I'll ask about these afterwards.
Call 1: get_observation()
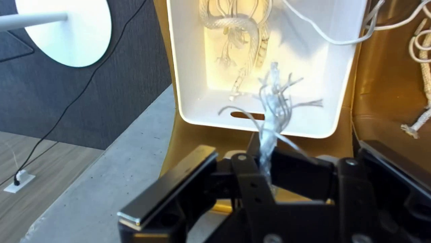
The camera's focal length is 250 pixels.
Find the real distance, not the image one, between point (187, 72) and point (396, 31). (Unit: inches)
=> around 16.4in
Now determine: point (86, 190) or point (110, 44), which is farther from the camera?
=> point (110, 44)
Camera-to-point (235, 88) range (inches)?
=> around 23.5in
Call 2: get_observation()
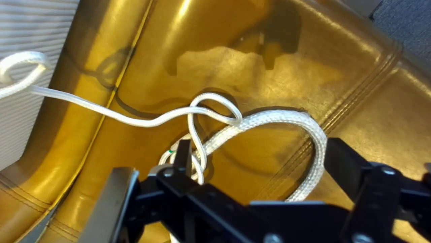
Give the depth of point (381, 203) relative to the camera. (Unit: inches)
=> around 3.4in
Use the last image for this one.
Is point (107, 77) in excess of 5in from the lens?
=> yes
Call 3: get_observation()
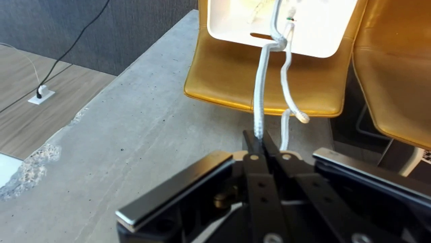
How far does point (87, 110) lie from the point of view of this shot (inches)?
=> around 27.7in
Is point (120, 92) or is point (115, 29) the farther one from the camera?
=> point (115, 29)
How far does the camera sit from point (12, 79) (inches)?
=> around 66.4in
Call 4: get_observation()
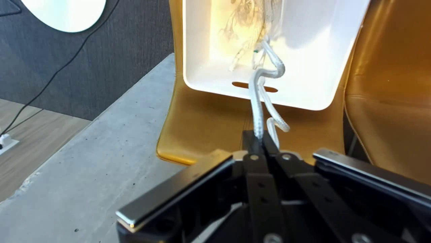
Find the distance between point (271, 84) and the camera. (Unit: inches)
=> around 21.8in
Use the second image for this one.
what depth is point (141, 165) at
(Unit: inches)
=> around 12.0in
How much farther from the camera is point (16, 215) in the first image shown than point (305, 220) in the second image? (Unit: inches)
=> 47.0in
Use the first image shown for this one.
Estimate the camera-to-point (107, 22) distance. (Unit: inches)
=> around 52.2in
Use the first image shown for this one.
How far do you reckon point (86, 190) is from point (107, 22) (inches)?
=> around 39.6in
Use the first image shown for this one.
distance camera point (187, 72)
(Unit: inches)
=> around 19.5in
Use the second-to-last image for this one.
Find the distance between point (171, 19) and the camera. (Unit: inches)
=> around 59.1in
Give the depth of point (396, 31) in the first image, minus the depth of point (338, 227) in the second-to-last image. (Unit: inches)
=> 16.1in
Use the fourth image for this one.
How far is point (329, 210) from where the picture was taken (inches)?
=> around 3.2in
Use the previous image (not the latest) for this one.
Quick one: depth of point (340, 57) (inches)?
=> around 23.9in
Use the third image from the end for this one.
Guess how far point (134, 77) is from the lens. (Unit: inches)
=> around 10.5in
